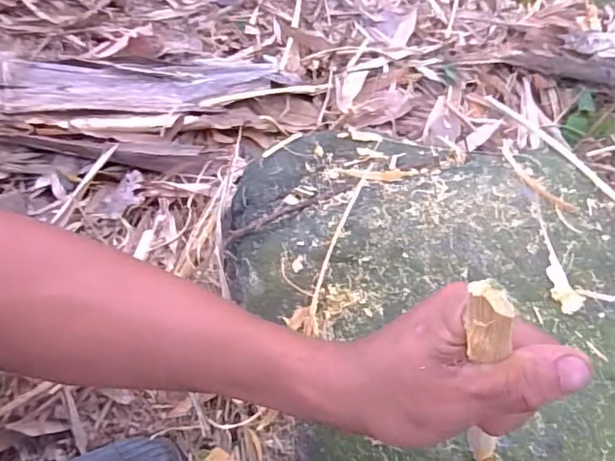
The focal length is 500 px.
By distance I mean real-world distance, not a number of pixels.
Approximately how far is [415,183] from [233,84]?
440mm

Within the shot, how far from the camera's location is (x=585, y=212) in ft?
1.437

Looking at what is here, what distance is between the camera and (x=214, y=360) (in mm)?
253

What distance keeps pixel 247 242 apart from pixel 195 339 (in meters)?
0.237

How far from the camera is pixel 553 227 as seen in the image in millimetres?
416

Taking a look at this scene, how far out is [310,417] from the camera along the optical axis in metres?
0.247

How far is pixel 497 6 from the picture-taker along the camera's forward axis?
1044mm

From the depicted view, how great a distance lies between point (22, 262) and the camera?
0.266 meters

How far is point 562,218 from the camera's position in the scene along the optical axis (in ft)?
1.393

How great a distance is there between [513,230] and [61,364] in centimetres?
34.0

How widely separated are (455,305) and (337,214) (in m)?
0.237

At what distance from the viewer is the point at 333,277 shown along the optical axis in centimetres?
43.1

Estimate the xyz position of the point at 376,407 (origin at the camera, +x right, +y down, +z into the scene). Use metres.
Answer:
(0.032, 0.082, 0.226)

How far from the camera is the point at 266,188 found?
503 millimetres

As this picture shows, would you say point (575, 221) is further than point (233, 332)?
Yes

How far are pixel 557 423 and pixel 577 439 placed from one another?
0.017 m

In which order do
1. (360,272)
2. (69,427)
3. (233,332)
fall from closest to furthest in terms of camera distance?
1. (233,332)
2. (360,272)
3. (69,427)

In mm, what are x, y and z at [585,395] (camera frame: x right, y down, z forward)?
(209, 124, 354)

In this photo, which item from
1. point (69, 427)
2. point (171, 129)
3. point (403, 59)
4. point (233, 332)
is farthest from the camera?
point (403, 59)

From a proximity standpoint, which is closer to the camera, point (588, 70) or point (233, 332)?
point (233, 332)

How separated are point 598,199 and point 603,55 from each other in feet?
2.000

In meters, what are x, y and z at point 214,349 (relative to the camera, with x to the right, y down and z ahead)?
(-0.046, 0.060, 0.253)

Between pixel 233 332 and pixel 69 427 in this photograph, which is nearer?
pixel 233 332
